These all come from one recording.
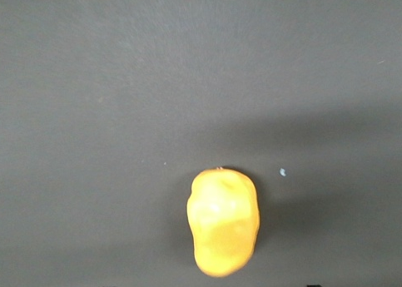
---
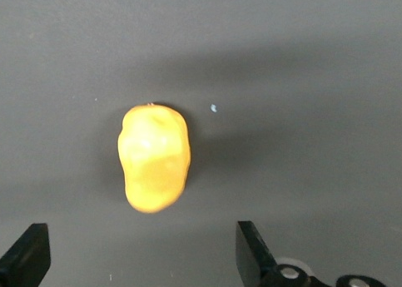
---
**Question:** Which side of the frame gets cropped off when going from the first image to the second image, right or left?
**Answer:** Left

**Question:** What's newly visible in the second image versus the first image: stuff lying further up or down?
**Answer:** Down

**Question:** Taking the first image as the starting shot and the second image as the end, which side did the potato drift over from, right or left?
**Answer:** Right

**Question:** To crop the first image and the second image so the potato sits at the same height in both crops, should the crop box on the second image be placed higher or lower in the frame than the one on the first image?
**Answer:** Higher

